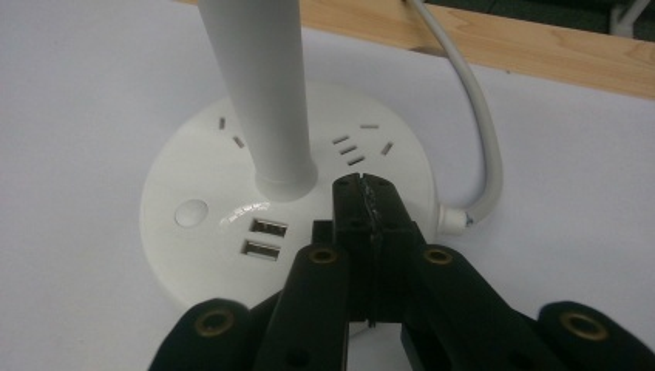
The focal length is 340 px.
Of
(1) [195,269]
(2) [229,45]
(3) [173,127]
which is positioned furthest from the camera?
(3) [173,127]

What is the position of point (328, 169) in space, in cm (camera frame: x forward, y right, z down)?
(13.4, 0.1, -0.6)

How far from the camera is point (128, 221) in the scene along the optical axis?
15.7 cm

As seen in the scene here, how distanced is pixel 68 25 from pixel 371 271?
0.30 metres

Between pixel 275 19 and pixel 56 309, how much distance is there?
0.15 m

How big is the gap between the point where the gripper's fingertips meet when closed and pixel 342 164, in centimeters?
2.7

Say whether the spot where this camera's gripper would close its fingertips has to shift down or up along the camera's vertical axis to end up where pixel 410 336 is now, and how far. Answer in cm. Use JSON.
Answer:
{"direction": "down", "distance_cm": 2.6}

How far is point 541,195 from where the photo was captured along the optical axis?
15.9 cm

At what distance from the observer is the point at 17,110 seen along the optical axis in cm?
20.0

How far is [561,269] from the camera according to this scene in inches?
5.47

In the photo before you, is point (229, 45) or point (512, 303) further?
point (512, 303)

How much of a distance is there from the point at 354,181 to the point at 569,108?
163mm

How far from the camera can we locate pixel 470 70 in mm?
203

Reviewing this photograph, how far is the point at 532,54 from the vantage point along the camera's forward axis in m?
0.25

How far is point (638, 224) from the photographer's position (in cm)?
14.9

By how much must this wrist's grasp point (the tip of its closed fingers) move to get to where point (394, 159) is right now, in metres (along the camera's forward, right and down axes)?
(0.024, 0.019, -0.017)

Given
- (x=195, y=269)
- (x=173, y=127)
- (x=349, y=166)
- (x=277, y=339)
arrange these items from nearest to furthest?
1. (x=277, y=339)
2. (x=195, y=269)
3. (x=349, y=166)
4. (x=173, y=127)

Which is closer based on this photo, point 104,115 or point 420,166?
point 420,166

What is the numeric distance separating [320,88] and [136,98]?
0.398ft

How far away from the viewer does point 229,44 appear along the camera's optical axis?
0.08 m

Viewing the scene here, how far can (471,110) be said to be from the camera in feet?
0.63

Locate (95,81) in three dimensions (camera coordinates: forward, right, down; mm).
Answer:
(214, -149, -67)

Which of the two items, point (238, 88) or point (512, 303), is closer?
point (238, 88)

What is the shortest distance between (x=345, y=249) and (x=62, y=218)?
0.504 ft

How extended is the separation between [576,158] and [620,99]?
59 mm

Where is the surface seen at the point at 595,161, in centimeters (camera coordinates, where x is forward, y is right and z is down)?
(16.9, 13.6, -1.2)

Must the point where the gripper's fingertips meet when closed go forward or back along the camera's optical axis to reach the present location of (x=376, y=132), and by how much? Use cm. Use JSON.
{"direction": "forward", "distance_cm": 3.2}
